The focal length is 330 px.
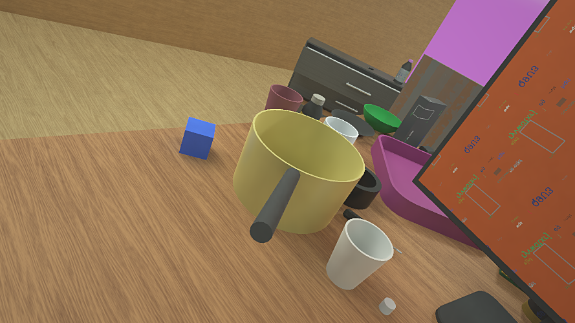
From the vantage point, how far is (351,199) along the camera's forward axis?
636 mm

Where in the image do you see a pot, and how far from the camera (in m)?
(304, 154), 0.661 m

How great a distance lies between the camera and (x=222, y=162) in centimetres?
59.9

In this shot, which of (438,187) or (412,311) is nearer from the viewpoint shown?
(412,311)

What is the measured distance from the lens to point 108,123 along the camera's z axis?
77.58 inches

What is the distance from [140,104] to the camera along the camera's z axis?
89.43 inches

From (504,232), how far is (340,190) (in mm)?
252

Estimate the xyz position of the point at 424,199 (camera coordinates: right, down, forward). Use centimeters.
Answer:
(33.0, 9.3, 79.3)

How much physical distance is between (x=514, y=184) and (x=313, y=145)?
1.092 ft

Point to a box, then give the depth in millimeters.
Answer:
(419,120), 960 millimeters

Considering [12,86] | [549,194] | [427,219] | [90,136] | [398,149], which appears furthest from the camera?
[12,86]

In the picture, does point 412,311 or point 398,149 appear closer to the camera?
point 412,311

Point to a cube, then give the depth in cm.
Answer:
(197,138), 55.9 cm

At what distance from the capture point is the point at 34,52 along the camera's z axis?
2272 mm

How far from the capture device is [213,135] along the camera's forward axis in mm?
566

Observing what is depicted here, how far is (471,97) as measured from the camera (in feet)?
3.62

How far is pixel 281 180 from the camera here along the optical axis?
409 millimetres

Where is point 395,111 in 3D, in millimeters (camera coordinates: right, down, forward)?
(423, -197, 1289)

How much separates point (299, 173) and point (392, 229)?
288 millimetres

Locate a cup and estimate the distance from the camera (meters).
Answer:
(354, 261), 0.433 meters

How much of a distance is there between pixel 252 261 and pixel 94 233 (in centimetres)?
19.5
